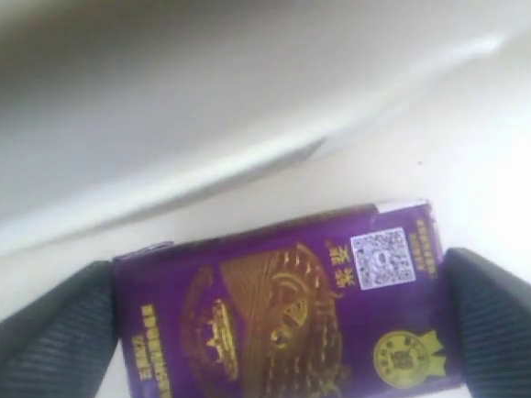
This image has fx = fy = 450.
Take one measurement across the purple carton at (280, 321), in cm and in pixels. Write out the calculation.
Actual size: about 7.6 cm
Edge pixels: (124, 353), (447, 289)
Size in the image = sqrt((447 - 124)^2 + (353 - 289)^2) = 329 px
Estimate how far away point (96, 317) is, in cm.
10.4
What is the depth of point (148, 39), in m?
0.163
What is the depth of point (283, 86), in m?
0.160
